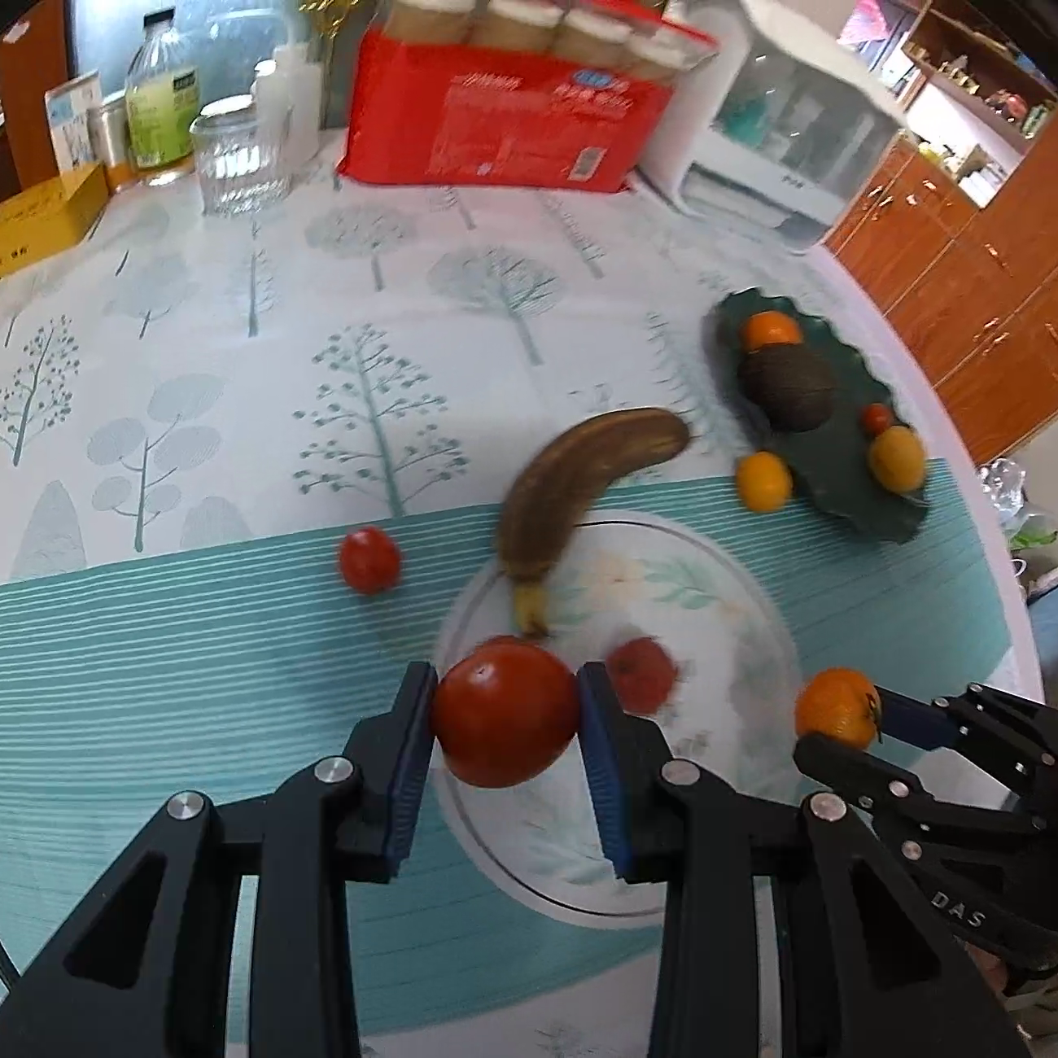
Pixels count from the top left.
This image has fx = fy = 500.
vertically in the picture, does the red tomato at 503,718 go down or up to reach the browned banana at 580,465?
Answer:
up
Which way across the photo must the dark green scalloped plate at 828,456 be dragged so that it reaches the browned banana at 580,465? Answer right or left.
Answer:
left
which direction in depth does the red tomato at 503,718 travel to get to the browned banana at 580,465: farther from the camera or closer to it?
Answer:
farther
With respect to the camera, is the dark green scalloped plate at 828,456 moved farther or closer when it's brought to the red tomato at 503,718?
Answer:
closer
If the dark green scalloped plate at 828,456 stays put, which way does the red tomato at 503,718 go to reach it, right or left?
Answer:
right
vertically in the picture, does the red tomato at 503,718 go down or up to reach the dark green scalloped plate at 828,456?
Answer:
up
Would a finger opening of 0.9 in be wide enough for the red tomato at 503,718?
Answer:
no
